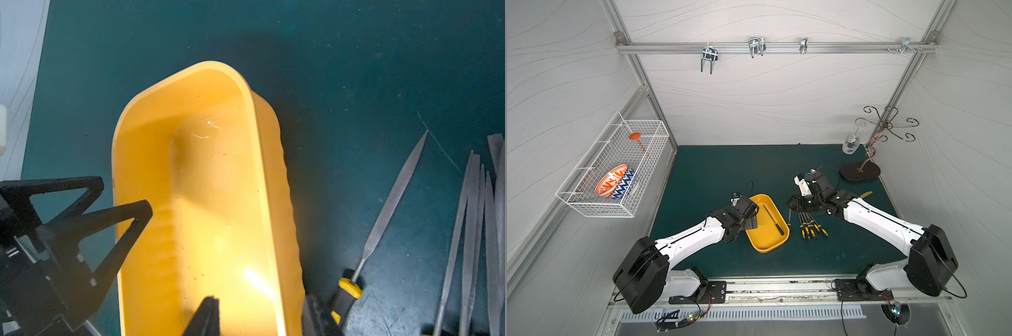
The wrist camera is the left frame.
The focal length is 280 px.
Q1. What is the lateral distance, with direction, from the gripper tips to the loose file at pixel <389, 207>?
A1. Close to 10.2 cm right.

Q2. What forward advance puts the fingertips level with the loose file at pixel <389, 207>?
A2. Approximately 10.3 cm.

